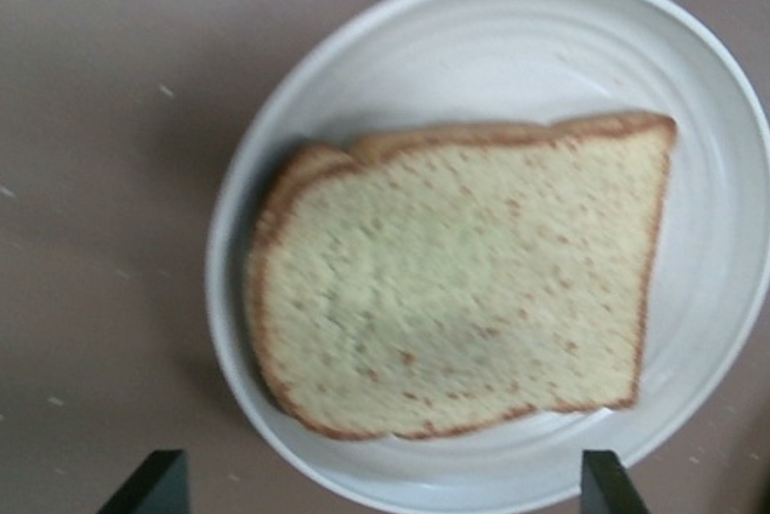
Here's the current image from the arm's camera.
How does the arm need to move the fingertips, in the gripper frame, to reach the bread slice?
Right by 1.7 cm; up by 3.5 cm; forward by 6.2 cm
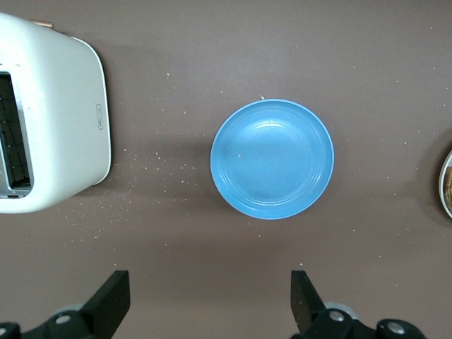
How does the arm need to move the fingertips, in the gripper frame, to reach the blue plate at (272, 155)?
Right by 8.3 cm; up by 6.6 cm; forward by 30.0 cm
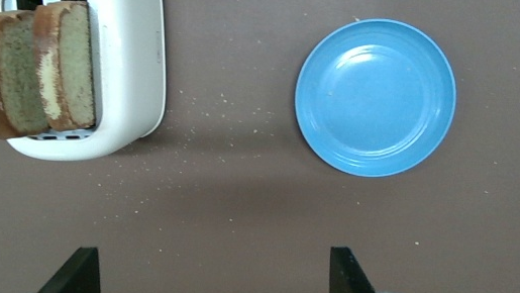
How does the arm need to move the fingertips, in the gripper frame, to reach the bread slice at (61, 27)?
Left by 12.3 cm; up by 11.0 cm; forward by 13.5 cm
